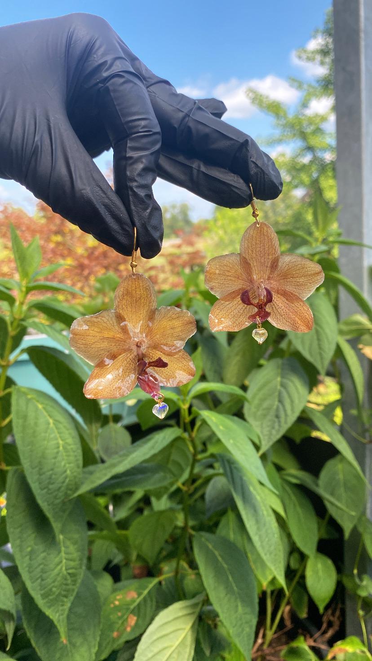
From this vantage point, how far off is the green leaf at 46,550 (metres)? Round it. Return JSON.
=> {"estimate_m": 0.37}
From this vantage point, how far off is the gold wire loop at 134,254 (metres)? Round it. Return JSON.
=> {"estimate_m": 0.28}
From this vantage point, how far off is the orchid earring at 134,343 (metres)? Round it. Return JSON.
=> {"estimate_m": 0.27}
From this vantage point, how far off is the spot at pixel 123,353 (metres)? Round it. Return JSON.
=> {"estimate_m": 0.27}
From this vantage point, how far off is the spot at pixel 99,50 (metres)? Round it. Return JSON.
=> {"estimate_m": 0.28}
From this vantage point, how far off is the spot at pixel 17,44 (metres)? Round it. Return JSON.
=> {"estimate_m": 0.29}
